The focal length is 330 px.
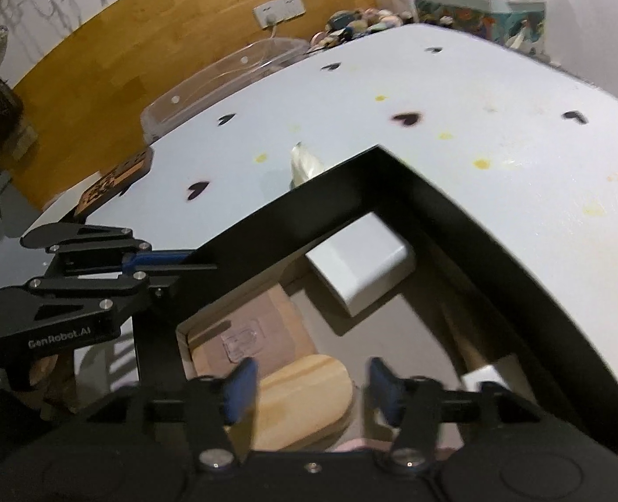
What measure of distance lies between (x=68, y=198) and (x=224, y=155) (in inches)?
26.65

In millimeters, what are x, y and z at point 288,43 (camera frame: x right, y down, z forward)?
(-50, -488, 650)

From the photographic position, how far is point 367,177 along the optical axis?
0.193 metres

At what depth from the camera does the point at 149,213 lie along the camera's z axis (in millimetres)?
358

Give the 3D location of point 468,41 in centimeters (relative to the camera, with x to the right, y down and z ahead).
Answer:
(25.7, -35.4, 41.1)

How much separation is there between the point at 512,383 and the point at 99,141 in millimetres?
1215

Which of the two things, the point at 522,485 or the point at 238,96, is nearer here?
the point at 522,485

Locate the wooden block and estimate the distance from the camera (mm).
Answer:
(303, 402), 147 mm

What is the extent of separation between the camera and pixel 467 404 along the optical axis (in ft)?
0.239

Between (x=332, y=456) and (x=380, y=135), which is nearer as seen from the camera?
(x=332, y=456)

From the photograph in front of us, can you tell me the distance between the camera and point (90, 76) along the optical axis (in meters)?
0.759

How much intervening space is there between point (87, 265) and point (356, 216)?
0.178 meters

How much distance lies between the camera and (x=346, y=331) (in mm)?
193

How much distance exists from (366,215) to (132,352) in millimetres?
220

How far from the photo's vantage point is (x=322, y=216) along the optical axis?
0.658ft

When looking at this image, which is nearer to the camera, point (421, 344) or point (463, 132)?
point (421, 344)

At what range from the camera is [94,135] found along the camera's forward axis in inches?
34.88

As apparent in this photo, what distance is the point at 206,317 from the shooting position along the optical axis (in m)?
0.210
